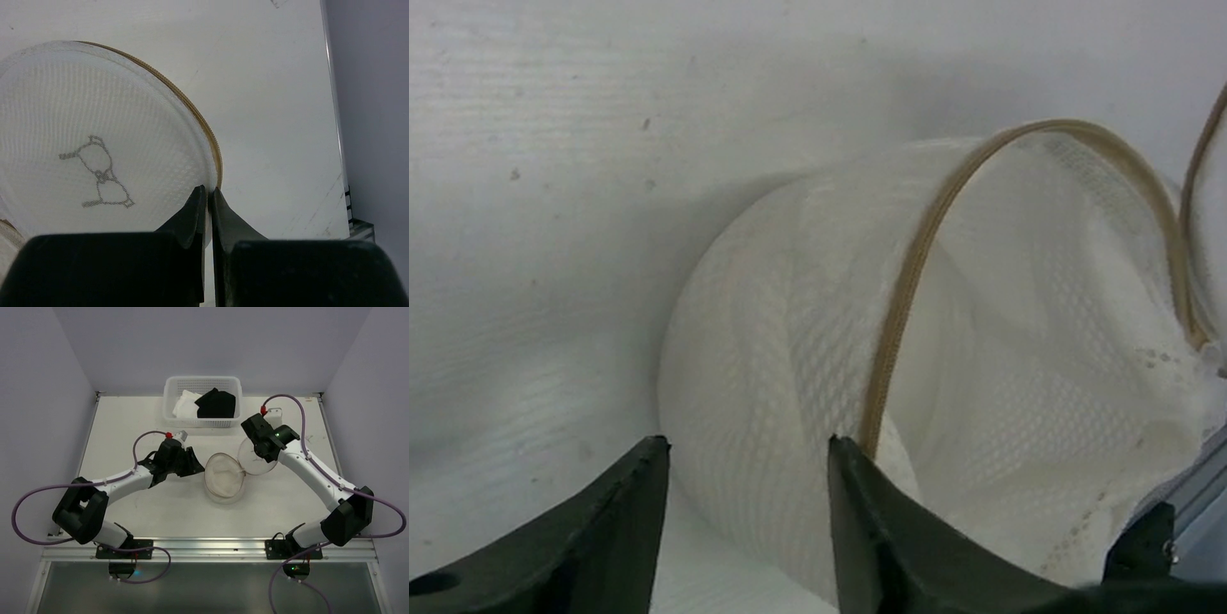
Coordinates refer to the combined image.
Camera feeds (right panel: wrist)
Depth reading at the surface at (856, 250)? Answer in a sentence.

It's about 15.9 cm away.

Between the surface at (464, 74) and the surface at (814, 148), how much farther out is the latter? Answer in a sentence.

The surface at (814, 148) is farther by 8.1 cm.

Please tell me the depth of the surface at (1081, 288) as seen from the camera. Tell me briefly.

Roughly 20.3 cm from the viewpoint.

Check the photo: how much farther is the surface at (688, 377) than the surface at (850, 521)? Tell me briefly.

Approximately 9.3 cm.

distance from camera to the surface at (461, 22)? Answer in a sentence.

The surface at (461, 22) sits about 16.4 cm away.

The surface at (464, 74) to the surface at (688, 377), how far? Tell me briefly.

About 10.1 cm, straight-line.

